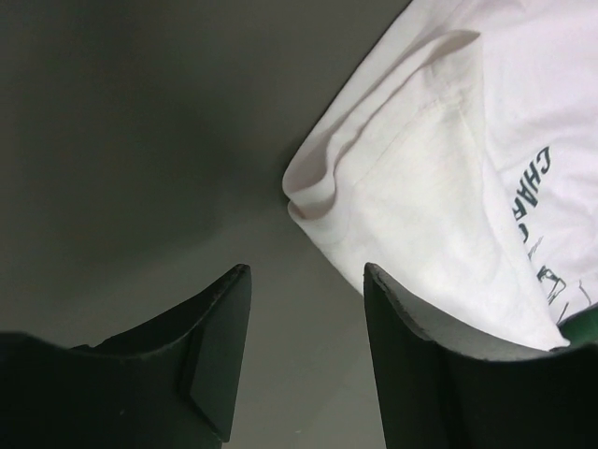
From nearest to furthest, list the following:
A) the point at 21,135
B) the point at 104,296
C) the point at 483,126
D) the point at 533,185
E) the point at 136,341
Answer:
1. the point at 136,341
2. the point at 21,135
3. the point at 104,296
4. the point at 483,126
5. the point at 533,185

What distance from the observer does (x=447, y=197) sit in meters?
0.235

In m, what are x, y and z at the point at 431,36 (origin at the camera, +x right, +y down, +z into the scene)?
(0.067, -0.099, 0.190)

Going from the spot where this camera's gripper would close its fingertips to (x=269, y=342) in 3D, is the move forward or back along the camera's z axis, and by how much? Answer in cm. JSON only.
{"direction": "forward", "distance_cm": 5.6}

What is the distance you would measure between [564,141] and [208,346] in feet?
1.119

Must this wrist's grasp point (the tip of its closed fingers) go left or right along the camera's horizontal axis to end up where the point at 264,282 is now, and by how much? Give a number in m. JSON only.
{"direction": "left", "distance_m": 0.021}

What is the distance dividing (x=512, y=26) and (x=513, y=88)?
40 mm

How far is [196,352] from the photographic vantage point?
0.256 ft

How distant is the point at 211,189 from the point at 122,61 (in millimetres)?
58

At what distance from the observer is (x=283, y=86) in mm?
161

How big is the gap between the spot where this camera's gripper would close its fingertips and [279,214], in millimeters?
43

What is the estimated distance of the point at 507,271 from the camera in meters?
0.310

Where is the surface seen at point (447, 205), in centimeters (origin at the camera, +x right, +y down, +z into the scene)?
(9.4, -1.3, 23.8)

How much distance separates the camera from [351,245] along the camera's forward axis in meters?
0.200

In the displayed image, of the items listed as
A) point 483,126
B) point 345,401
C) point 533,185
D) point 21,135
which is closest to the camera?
point 21,135

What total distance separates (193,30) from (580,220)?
0.402 m

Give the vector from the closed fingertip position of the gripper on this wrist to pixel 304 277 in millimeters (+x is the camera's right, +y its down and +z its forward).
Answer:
(-1, 10, 54)

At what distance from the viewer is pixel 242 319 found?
129mm

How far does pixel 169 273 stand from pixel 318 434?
175 millimetres

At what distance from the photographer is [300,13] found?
15.4 centimetres

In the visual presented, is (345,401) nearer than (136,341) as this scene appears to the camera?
No

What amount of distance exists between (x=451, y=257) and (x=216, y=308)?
21.0 cm

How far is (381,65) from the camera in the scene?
0.591ft

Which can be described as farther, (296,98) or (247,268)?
(296,98)

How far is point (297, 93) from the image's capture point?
16.5 centimetres

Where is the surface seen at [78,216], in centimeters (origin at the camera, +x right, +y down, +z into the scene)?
(-8.4, -0.3, 13.5)

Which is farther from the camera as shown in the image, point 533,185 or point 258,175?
point 533,185
